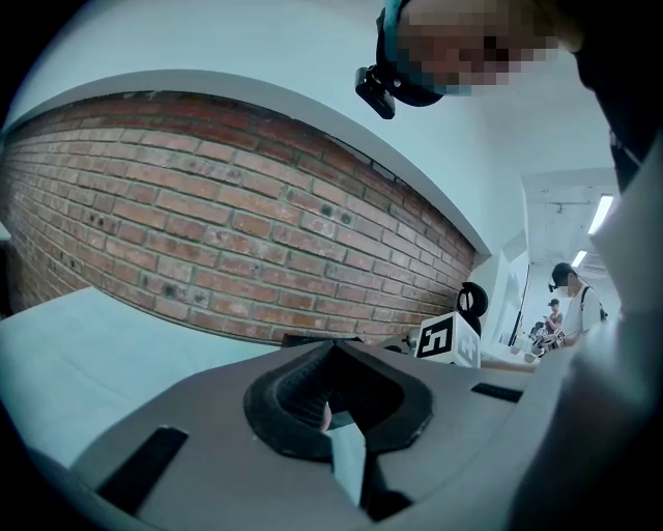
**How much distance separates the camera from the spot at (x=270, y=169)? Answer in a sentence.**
The estimated depth of the spot at (x=270, y=169) from the camera is 15.2 inches.

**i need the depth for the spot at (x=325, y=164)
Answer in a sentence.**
The z-distance from the camera to the spot at (x=325, y=164) is 17.5 inches.

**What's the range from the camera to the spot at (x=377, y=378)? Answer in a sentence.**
From the lens, the spot at (x=377, y=378) is about 2.6 inches away.

